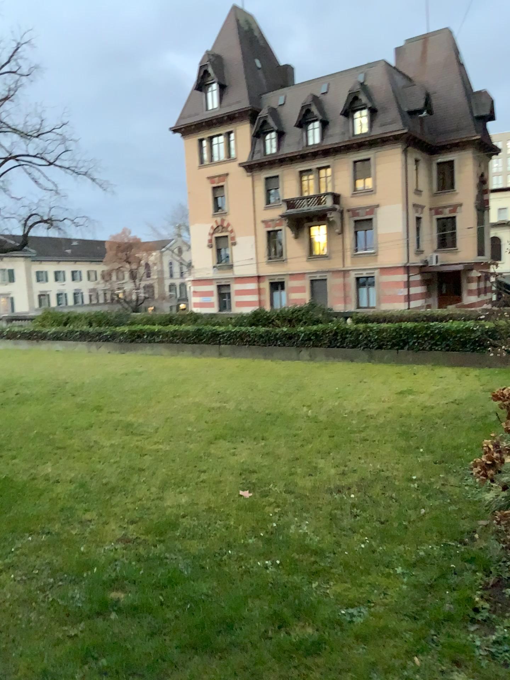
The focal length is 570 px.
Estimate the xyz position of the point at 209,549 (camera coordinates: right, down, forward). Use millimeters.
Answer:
(-256, 1262, 3285)

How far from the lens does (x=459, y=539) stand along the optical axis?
3.17 m

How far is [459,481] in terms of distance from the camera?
404cm

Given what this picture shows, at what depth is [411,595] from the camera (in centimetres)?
265

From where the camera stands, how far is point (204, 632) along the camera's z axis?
250 cm

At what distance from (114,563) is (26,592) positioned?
1.54ft

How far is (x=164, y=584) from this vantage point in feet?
9.61

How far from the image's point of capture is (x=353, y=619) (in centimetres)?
250

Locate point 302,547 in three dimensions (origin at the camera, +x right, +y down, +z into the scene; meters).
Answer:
(0.28, 1.23, 3.24)

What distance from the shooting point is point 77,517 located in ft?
12.8

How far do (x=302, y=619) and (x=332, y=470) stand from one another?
6.56 feet

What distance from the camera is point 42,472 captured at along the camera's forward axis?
4871 mm

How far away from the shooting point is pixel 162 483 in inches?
175

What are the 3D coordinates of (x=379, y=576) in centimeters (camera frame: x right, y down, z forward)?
(63, 122, 283)
